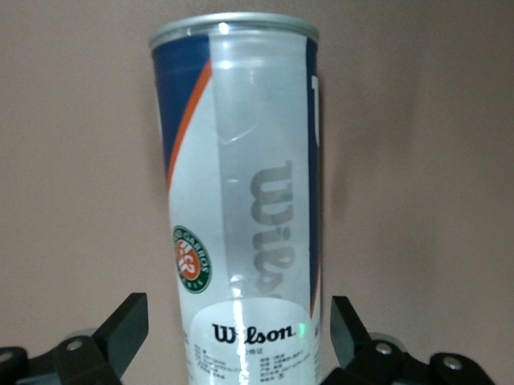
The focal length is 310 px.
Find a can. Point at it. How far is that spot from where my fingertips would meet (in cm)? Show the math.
Where the fingertips would meet: pixel (239, 313), depth ≈ 16.4 cm
Can: pixel (241, 200), depth ≈ 12.1 cm
Forward = object depth − fingertip depth = 12.1 − 16.4 = -4.3 cm
Right of the fingertips ≈ 0.3 cm
Down from the fingertips ≈ -6.0 cm
Distance = √(forward² + right² + down²) = √((-4.3)² + 0.3² + (-6.0)²) = 7.4 cm
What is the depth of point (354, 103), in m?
0.18
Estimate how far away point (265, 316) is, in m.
0.13
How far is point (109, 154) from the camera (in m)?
0.19
